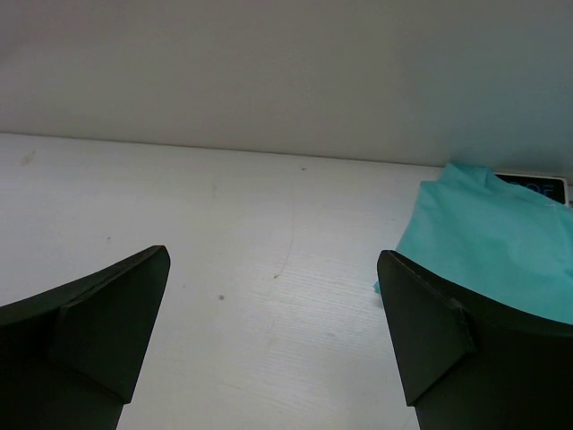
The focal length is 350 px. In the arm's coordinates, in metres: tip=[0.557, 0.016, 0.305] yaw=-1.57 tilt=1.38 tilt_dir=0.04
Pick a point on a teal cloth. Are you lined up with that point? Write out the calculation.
Teal cloth: pixel (490, 235)
Spot straight below the gripper: (333, 350)
Gap right in the picture ≈ 0.187 m
Gap up in the picture ≈ 0.118 m
Picture right, in the arm's axes = (cos(yaw), sin(yaw)) = (cos(-1.57), sin(-1.57)) = (0.001, -1.000)
Picture up, in the arm's axes = (-sin(yaw), cos(yaw)) = (1.000, 0.001)
Move = gap right × picture right + gap up × picture up = 0.187 × (0.001, -1.000) + 0.118 × (1.000, 0.001) = (0.118, -0.187) m
New position = tip + move = (0.557, 0.016) + (0.118, -0.187) = (0.675, -0.171) m
Distance to move = √(0.118² + (-0.187)²) = 0.221 m
Lined up (within 0.02 m)? 0.221 ≥ 0.02, so no
